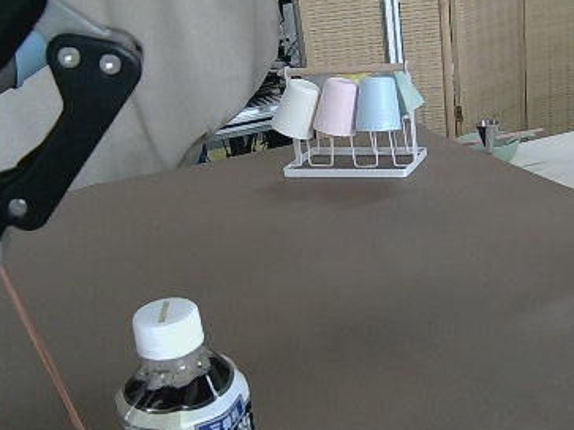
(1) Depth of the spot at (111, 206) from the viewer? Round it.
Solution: 1.26 m
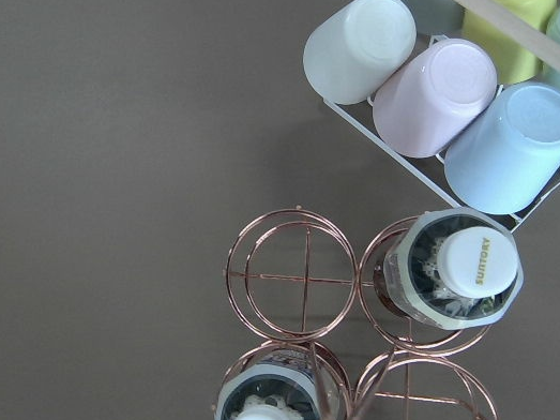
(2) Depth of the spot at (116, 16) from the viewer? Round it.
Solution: 0.60 m
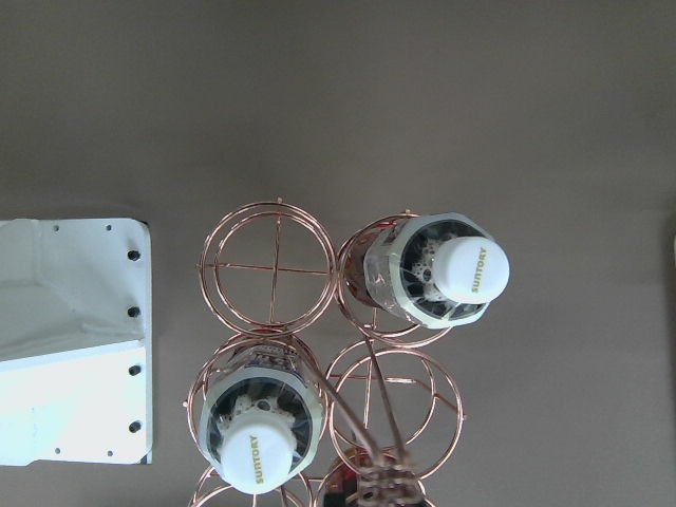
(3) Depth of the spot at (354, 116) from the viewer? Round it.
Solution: 0.50 m
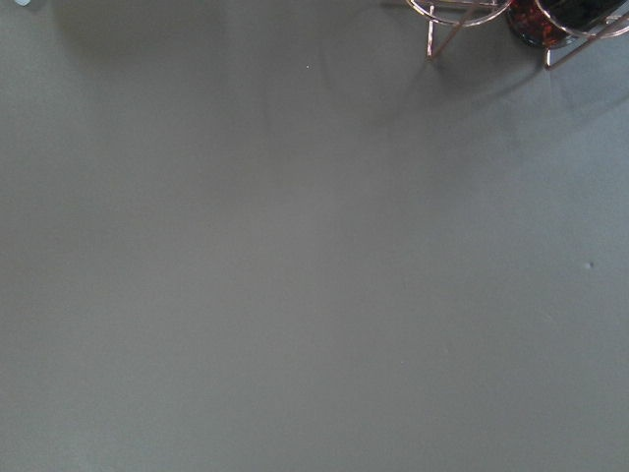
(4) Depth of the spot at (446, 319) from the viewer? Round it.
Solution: 0.34 m
